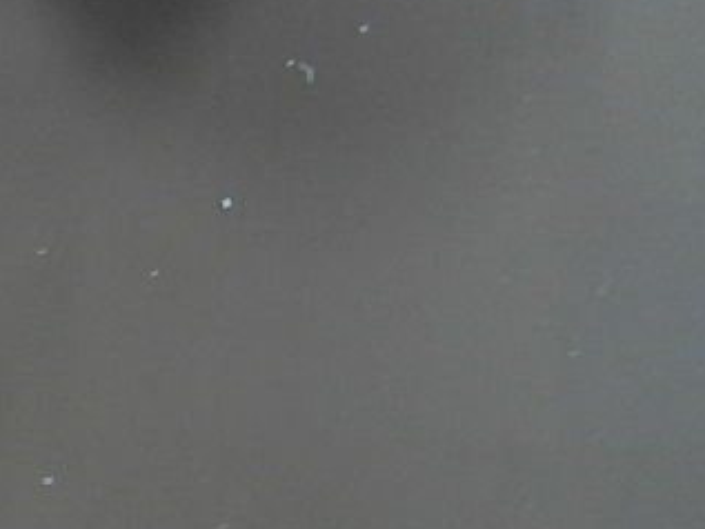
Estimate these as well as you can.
1. So how far away from us is pixel (621, 78) in this picture?
That's 15 inches.
2. Depth of pixel (583, 436) from the viewer?
Roughly 14 inches.
3. Pixel (657, 92) is how far from the camera?
Roughly 15 inches from the viewpoint.
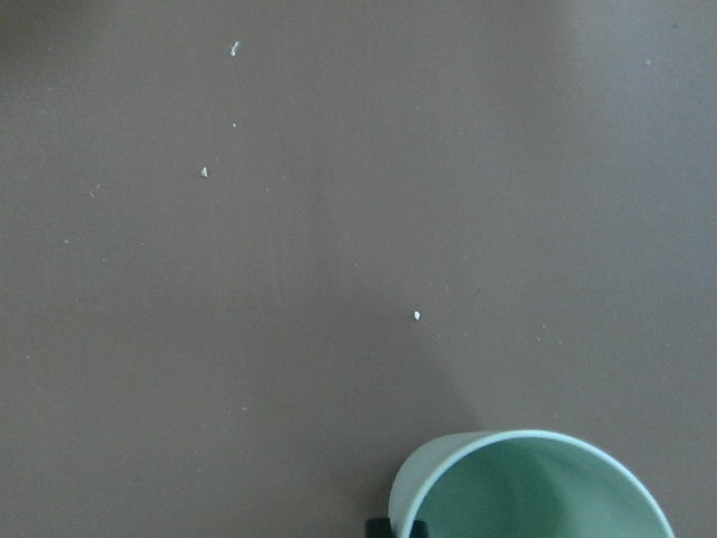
4. So how far away from us is pixel (434, 377) in this picture?
That's 9 inches.
5. Depth of pixel (215, 84) from the viewer?
Roughly 9 inches.
6. Pixel (671, 229) is how far from the camera?
Roughly 9 inches from the viewpoint.
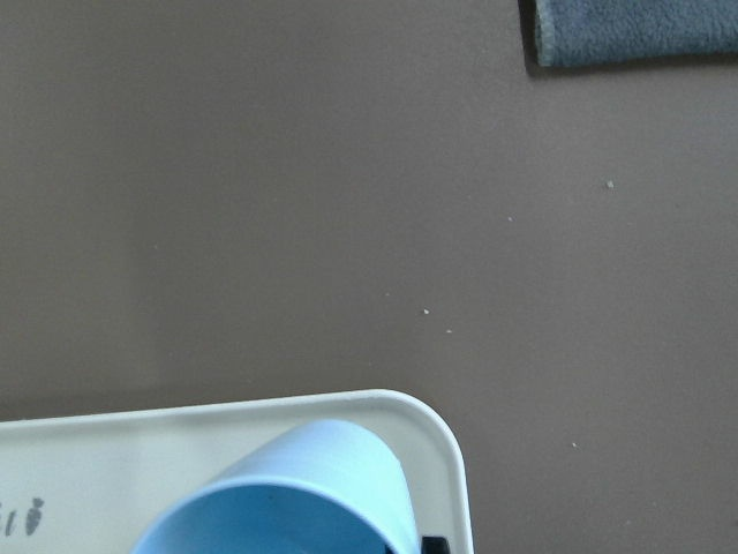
7. So how far away from us is pixel (641, 417) in this picture?
That's 9 inches.
8. Depth of pixel (694, 349) from the viewer?
Roughly 9 inches.
9. Pixel (492, 382) is how far from the camera?
Roughly 9 inches from the viewpoint.
